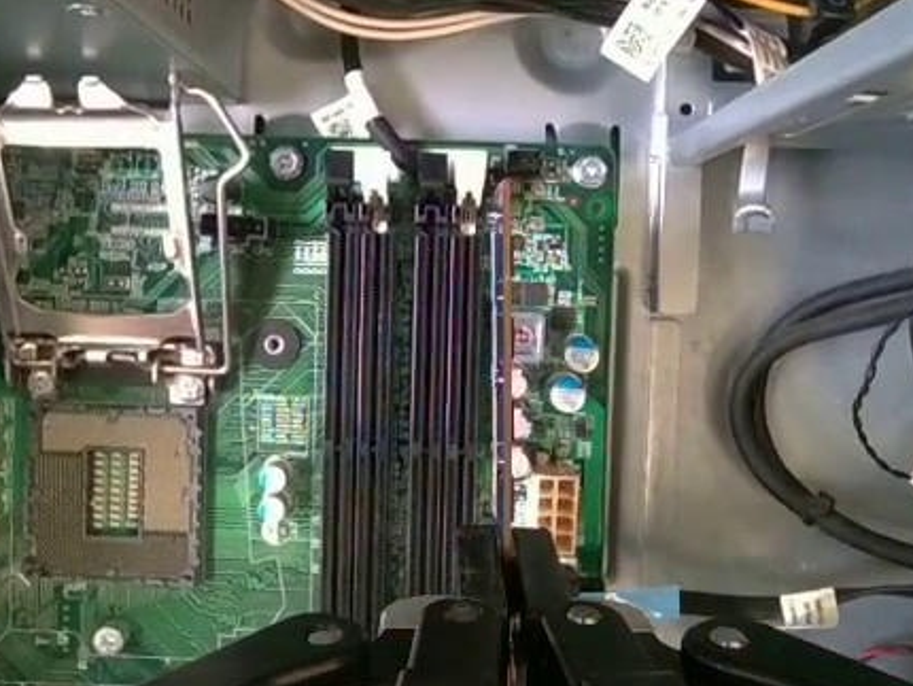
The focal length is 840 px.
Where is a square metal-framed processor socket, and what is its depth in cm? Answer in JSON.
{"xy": [117, 498], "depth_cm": 20.2}
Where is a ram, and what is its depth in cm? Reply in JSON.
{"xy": [502, 370], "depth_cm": 19.6}
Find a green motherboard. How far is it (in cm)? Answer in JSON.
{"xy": [255, 413], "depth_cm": 20.2}
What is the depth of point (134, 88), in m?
0.18
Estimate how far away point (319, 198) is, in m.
0.20
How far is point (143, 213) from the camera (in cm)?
20.1
